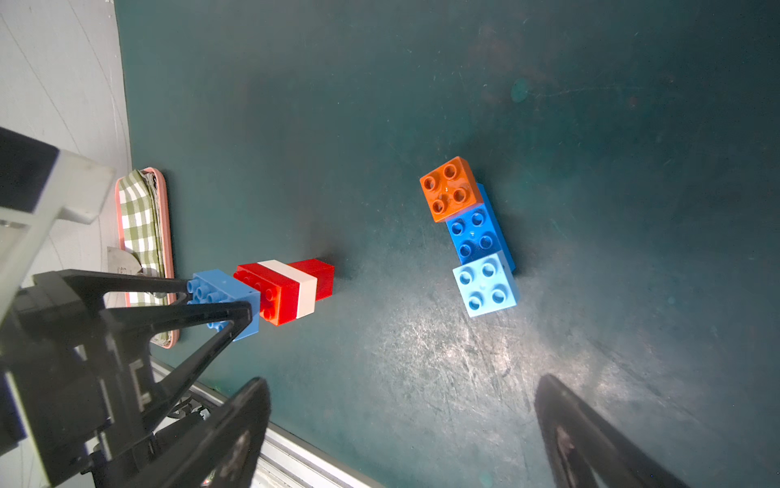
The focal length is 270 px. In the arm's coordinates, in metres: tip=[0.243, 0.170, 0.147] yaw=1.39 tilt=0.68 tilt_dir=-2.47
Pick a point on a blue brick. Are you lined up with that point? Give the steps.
Blue brick: at (486, 282)
Spot straight below the gripper: (473, 318)
Gap right in the picture ~ 0.008 m
Gap up in the picture ~ 0.024 m
Picture right, in the arm's axes = (cos(yaw), sin(yaw)) = (cos(1.39), sin(1.39)) = (0.180, 0.984)
Picture up, in the arm's axes = (-sin(yaw), cos(yaw)) = (-0.984, 0.180)
Move = gap right * picture right + gap up * picture up = 0.008 * (0.180, 0.984) + 0.024 * (-0.984, 0.180) = (-0.022, 0.012) m
Target = tip + move = (0.243, 0.170) + (-0.022, 0.012) = (0.221, 0.182) m
Length of the move = sqrt((-0.022)**2 + 0.012**2) = 0.025 m
Lined up (within 0.02 m)? 0.025 >= 0.02, so no
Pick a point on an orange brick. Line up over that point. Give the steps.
Orange brick: at (451, 190)
Spot straight below the gripper: (473, 318)
Gap right in the picture ~ -0.016 m
Gap up in the picture ~ 0.079 m
Picture right, in the arm's axes = (cos(yaw), sin(yaw)) = (cos(1.39), sin(1.39)) = (0.180, 0.984)
Picture up, in the arm's axes = (-sin(yaw), cos(yaw)) = (-0.984, 0.180)
Move = gap right * picture right + gap up * picture up = -0.016 * (0.180, 0.984) + 0.079 * (-0.984, 0.180) = (-0.081, -0.002) m
Target = tip + move = (0.243, 0.170) + (-0.081, -0.002) = (0.162, 0.168) m
Length of the move = sqrt((-0.081)**2 + (-0.002)**2) = 0.081 m
Already lined up (within 0.02 m)? 0.081 >= 0.02, so no
